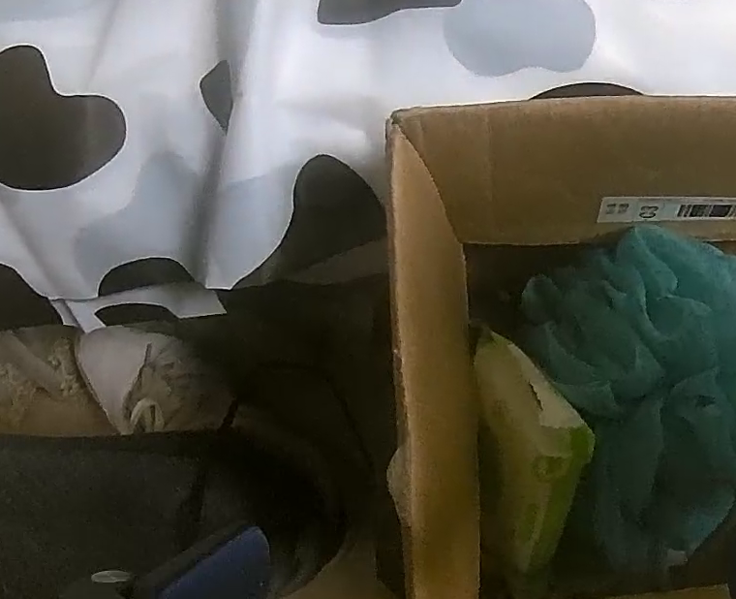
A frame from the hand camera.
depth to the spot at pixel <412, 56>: 9 inches.
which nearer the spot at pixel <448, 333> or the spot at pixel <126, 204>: The spot at pixel <448, 333>.
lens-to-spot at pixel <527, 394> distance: 9 inches.
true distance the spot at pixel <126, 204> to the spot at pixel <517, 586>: 8 inches.
